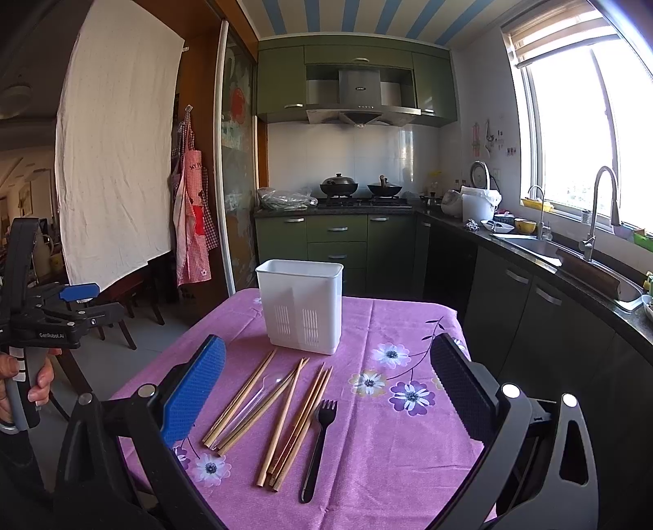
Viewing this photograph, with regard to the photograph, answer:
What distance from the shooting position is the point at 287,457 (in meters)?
0.241

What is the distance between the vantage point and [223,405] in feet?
1.050

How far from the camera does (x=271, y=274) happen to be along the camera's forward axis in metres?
0.407

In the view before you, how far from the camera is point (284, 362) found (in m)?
0.424

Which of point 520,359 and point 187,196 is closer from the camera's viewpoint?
point 520,359

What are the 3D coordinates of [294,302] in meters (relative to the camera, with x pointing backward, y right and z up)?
(-0.414, -0.049, -0.056)

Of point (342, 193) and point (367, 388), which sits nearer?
point (367, 388)

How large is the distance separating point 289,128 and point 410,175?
1269 millimetres

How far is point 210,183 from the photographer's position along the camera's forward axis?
4.151 feet

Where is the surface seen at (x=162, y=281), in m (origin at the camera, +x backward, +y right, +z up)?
(-2.105, -1.590, -0.122)

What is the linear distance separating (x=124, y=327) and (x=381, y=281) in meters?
2.083

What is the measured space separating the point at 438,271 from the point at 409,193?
3.638 ft

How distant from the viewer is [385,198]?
211.4 cm

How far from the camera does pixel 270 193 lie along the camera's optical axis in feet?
6.251

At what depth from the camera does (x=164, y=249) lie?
1209mm

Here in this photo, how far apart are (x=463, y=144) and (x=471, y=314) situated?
4.929 ft

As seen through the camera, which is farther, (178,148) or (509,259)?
(178,148)

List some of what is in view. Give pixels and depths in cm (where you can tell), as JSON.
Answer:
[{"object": "black plastic fork", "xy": [318, 444], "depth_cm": 26.2}, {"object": "sink counter", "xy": [523, 256], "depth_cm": 70.2}, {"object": "white slotted utensil holder", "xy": [302, 306], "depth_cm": 41.3}, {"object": "purple flowered tablecloth", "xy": [388, 448], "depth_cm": 25.0}, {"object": "clear plastic spoon", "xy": [261, 393]}]
